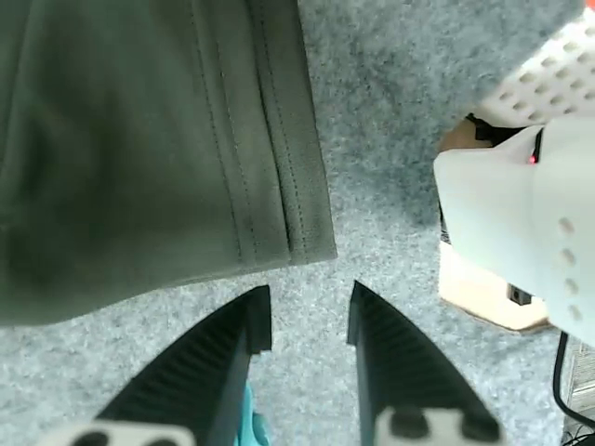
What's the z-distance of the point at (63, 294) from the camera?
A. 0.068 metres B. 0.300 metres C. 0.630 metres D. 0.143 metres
D
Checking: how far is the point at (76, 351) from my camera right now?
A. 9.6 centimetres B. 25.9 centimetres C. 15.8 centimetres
C
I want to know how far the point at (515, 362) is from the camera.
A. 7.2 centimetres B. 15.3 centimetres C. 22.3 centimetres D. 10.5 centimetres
C
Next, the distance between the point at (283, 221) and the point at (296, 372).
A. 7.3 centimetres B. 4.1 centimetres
A
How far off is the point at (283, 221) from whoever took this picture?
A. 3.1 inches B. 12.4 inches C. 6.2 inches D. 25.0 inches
C
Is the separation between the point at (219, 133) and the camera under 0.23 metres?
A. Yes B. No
A
